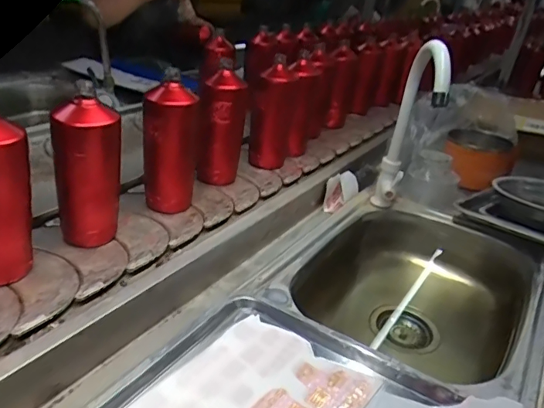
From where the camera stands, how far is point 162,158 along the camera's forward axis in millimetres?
716

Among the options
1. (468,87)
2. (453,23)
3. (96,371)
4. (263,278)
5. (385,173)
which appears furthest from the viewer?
(453,23)

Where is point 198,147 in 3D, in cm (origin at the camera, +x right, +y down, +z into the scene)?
(-13.0, -10.0, 84.3)

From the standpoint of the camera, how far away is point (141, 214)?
0.750m

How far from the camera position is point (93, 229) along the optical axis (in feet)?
2.091

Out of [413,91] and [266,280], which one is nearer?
[266,280]

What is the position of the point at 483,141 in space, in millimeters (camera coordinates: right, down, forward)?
(483, -142, 1124)

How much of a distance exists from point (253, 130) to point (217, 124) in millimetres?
175

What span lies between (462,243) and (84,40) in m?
1.222

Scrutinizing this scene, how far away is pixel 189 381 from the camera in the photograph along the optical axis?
19.23 inches

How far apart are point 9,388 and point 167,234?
0.299 meters

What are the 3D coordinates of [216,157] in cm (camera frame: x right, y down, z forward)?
(-9.8, -8.3, 85.0)

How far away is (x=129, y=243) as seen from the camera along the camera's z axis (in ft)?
2.184

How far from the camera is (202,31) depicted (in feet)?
5.588

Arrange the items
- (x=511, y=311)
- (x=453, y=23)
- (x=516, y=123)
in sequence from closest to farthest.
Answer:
(x=511, y=311), (x=516, y=123), (x=453, y=23)

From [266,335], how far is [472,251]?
0.511 m

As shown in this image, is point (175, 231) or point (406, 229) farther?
point (406, 229)

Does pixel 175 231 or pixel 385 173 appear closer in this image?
pixel 175 231

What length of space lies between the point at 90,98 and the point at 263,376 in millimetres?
385

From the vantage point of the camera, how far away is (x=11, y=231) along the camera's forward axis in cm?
54.7

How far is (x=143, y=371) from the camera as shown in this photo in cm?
47.8

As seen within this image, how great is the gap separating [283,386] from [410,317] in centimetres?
33.2

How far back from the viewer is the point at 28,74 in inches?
56.40
